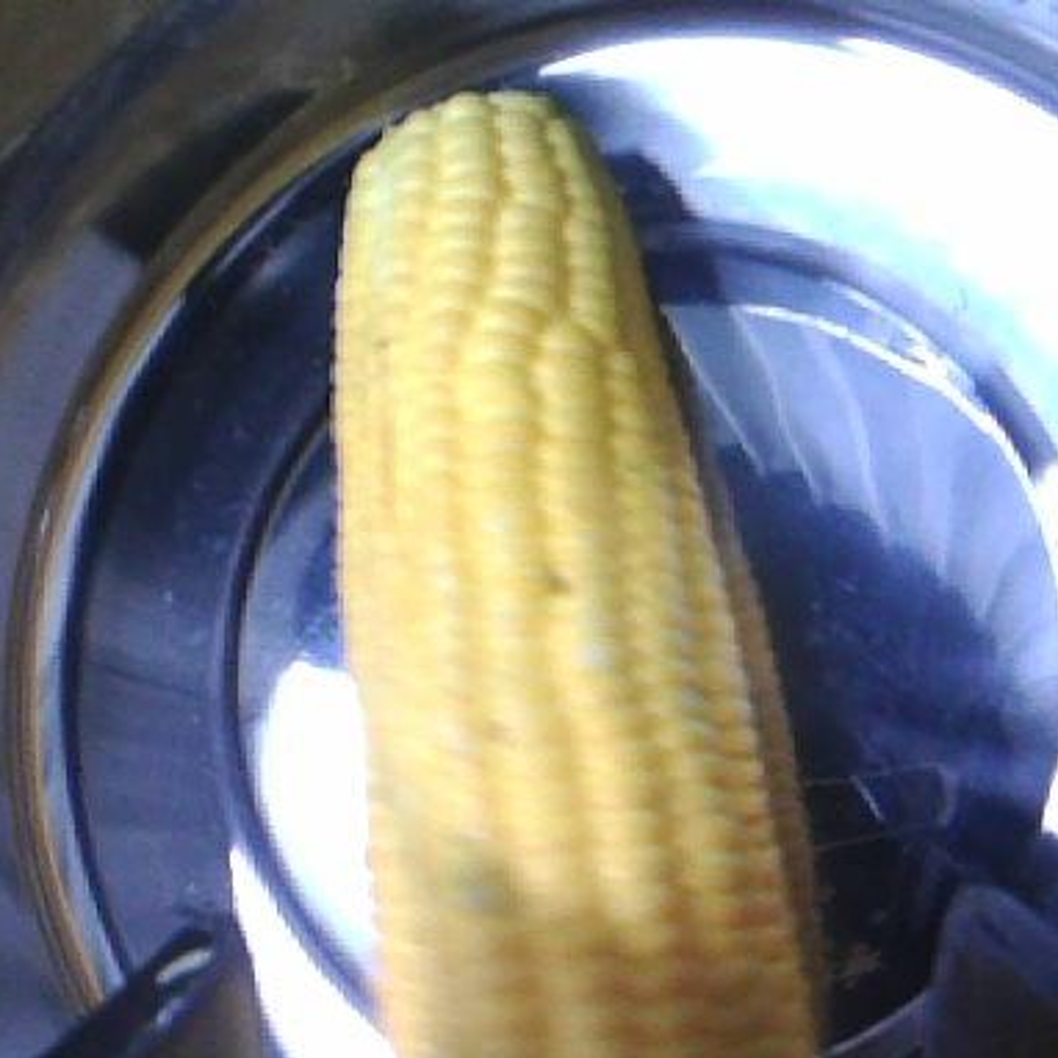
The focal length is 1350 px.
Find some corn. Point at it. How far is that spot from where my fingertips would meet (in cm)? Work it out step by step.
Where the fingertips would meet: at (589, 1004), depth ≈ 11.7 cm
Corn: at (591, 857), depth ≈ 14.2 cm
Ahead = object depth - fingertip depth = 14.2 - 11.7 = 2.5 cm
Right of the fingertips ≈ 0.0 cm
Down from the fingertips ≈ -0.9 cm
Straight-line distance = sqrt(ahead^2 + right^2 + down^2) = sqrt(2.5^2 + 0.0^2 + (-0.9)^2) = 2.7 cm
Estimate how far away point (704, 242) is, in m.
0.207
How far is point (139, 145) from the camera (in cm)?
19.7
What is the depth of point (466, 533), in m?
0.161
